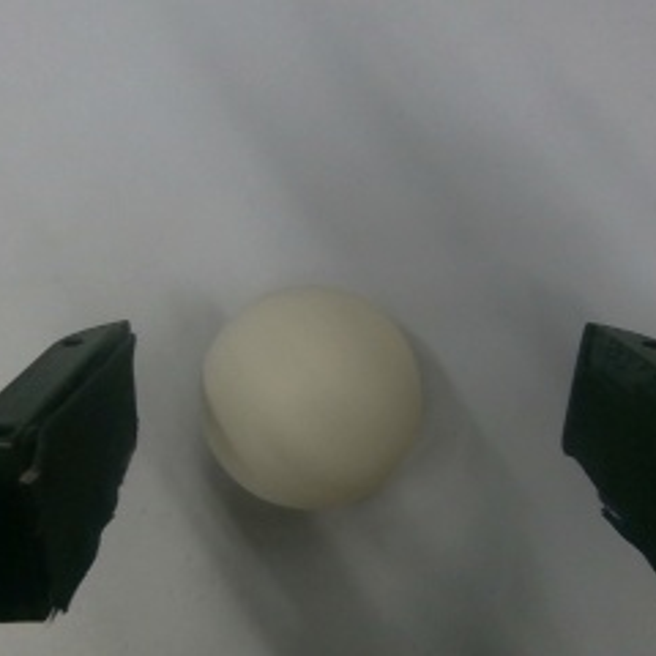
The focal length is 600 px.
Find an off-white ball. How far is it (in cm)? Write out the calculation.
Location: (310, 364)
Opposite edges: (307, 287), (318, 506)
Apparent span = √((318 − 307)² + (506 − 287)²) = 219 px
Actual span ≈ 3.7 cm
Depth = focal length × actual span / apparent span = 600 × 3.7 / 219 = 10.1 cm
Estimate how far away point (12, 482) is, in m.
0.062
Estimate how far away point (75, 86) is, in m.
0.139
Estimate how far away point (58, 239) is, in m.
0.134
